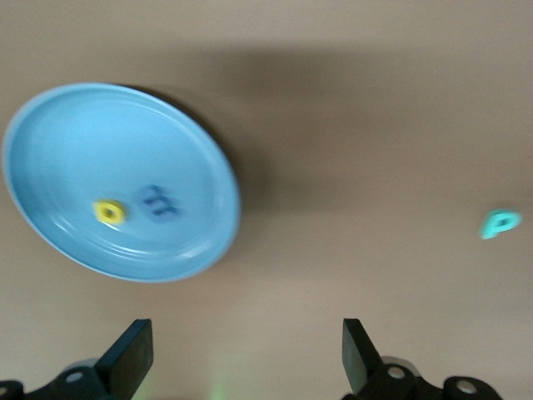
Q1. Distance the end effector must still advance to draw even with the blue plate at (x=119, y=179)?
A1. 13.7 cm forward.

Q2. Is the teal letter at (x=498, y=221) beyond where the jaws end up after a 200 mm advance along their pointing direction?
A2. No

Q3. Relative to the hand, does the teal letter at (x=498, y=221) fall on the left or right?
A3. Easy: right.

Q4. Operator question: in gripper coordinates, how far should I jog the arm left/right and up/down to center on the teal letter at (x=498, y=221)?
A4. Shift 23.6 cm right and 3.2 cm up.

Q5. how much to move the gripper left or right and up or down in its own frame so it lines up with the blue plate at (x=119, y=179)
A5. The gripper should go 12.7 cm left and 7.3 cm up.

